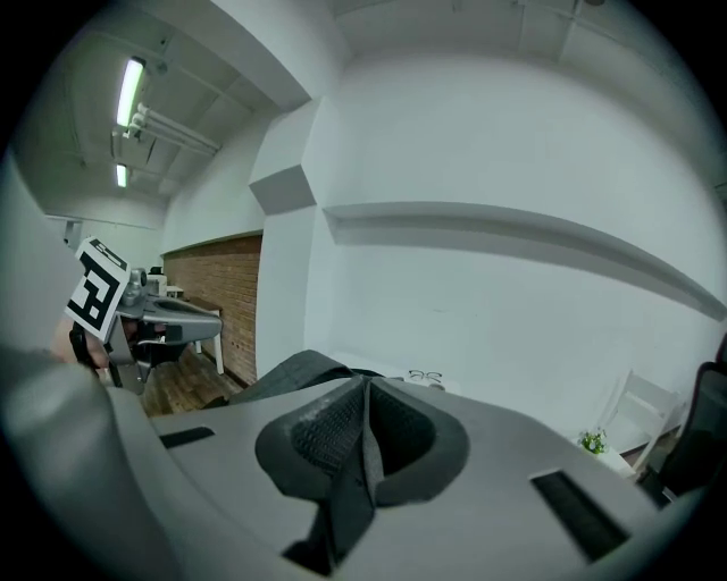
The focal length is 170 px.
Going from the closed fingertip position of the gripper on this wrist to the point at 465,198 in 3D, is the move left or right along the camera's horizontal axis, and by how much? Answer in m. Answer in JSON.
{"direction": "right", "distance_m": 0.439}

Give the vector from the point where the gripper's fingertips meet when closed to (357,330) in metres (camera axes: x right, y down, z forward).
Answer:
(-0.030, 0.178, 0.874)

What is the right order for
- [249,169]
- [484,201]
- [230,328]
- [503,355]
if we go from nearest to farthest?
1. [484,201]
2. [503,355]
3. [249,169]
4. [230,328]

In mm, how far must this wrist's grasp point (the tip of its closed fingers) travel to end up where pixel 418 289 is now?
793

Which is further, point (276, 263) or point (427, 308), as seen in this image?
point (276, 263)

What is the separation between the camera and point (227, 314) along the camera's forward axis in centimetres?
163.4

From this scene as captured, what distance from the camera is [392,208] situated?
76.0cm

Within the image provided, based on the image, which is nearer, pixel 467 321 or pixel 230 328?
pixel 467 321

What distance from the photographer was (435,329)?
81.9 centimetres

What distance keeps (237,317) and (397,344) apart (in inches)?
63.58

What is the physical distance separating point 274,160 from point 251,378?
1940 mm

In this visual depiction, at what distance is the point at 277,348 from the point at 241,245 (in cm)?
116.6

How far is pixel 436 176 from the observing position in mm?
657

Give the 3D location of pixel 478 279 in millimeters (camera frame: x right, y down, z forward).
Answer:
(555, -55, 739)

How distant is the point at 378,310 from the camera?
928 millimetres

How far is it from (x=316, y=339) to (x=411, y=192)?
0.947m

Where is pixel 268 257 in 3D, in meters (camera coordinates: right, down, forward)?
(-0.610, -0.219, 1.012)

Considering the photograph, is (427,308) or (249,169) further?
(249,169)

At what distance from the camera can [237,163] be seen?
1.371 metres

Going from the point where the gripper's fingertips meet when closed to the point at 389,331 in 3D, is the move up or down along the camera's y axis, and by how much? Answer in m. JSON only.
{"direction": "down", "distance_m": 0.169}

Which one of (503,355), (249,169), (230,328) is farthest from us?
(230,328)

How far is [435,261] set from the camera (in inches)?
31.85

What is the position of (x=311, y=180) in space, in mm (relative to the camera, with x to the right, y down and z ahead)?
(-259, -552, 756)

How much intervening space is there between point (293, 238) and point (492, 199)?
1007 mm

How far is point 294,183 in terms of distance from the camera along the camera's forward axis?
2.498 ft

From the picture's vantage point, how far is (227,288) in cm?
161.1

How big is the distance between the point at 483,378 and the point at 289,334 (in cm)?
111.0
